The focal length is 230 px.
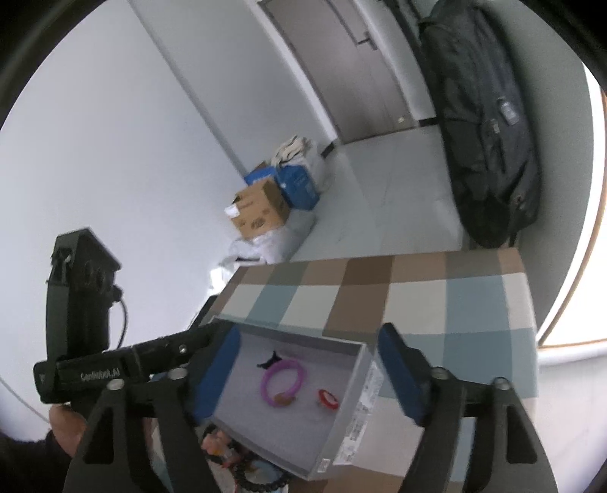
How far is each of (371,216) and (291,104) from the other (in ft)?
4.72

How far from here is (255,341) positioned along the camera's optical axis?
0.25 m

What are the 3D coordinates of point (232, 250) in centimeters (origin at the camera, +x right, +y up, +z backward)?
(-42.8, 7.0, -123.8)

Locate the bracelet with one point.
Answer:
[283, 382]

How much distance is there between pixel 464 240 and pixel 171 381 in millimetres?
950

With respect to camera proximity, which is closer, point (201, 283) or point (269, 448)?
point (269, 448)

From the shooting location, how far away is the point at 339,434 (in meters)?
0.11

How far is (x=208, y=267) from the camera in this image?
114.6cm

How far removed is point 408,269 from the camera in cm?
25.1

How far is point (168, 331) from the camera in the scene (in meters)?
0.95

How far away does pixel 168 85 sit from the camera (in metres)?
0.83

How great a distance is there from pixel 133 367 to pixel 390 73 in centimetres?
245.7

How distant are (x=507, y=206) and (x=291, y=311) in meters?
0.35

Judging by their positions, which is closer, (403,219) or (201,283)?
(403,219)

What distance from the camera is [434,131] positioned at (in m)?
1.64

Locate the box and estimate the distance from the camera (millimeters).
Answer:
(342, 429), 117 millimeters

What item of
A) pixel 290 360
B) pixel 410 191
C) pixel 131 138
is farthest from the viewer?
pixel 410 191

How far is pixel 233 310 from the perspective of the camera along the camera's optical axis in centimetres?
34.6

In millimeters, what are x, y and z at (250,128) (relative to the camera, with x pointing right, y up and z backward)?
(-416, 941, -1401)
